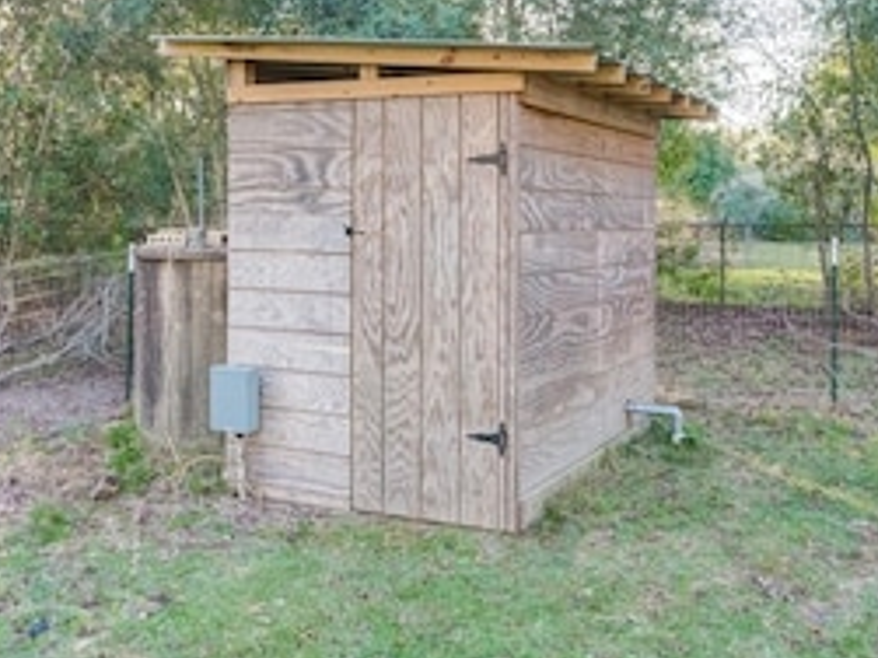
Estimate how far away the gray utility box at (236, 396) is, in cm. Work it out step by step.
Opposite edges: (236, 364), (237, 437)
Physical size ≈ 30.1 cm
Size in the image = √((237 - 236)² + (437 - 364)²) = 73 px
Focal length ≈ 1000 px
Distance = focal length · physical size / size in the image = 1000 · 30.1 / 73 = 412.3 cm
